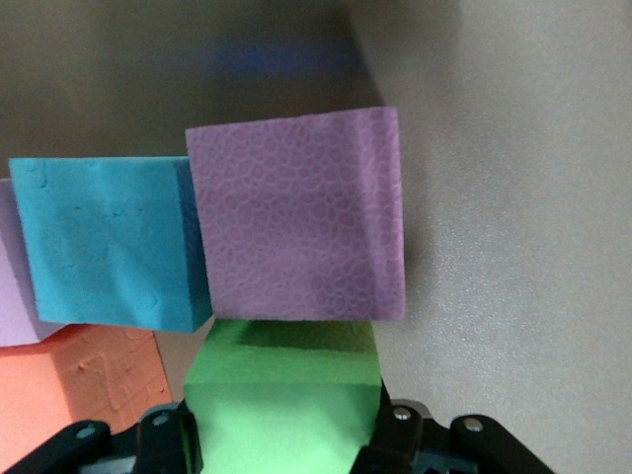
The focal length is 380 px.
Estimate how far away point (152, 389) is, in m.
0.195
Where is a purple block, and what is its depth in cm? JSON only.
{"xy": [21, 326], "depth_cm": 13.6}
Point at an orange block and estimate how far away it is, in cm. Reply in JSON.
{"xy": [95, 372], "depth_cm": 15.9}
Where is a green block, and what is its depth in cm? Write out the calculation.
Location: (281, 394)
Endpoints: (186, 396), (379, 396)
Size in pixels = 379 - 186 = 193 px
Actual size ~ 5.7 cm
Distance from the camera = focal length * actual size / size in pixels = 380 * 5.7 / 193 = 11.2 cm
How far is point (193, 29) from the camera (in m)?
0.165
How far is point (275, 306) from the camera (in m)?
0.114
